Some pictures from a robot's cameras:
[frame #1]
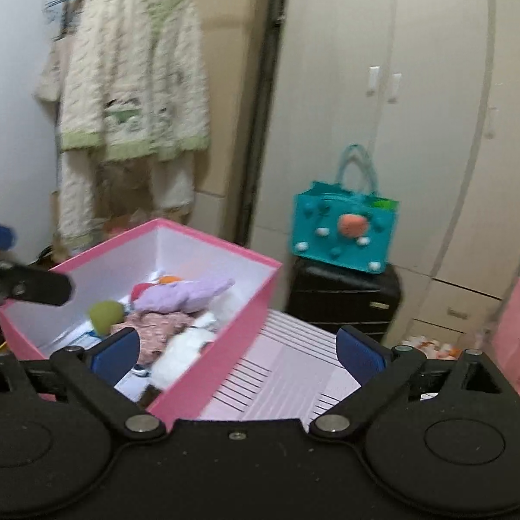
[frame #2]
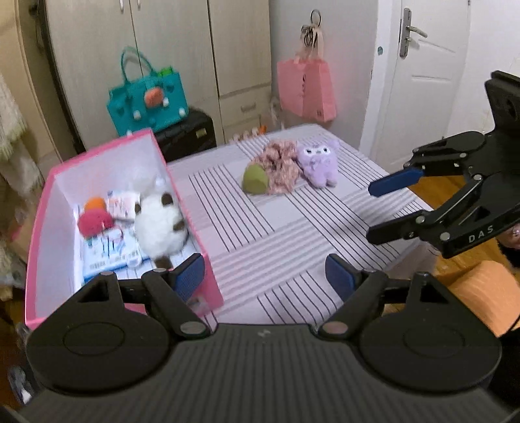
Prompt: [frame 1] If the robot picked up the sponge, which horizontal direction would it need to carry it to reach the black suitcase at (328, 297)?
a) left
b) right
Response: b

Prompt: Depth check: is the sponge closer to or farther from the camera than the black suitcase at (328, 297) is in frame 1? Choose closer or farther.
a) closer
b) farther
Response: a

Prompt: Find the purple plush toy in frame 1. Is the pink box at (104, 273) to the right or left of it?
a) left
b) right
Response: a

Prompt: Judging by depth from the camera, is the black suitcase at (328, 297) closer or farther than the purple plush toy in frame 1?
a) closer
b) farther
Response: b

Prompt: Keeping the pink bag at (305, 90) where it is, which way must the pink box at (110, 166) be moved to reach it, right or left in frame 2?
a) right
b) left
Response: a

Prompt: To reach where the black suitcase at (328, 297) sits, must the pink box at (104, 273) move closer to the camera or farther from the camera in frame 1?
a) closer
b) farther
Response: b

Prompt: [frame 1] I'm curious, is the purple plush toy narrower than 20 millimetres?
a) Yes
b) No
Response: b

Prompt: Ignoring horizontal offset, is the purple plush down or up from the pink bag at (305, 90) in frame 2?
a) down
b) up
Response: a

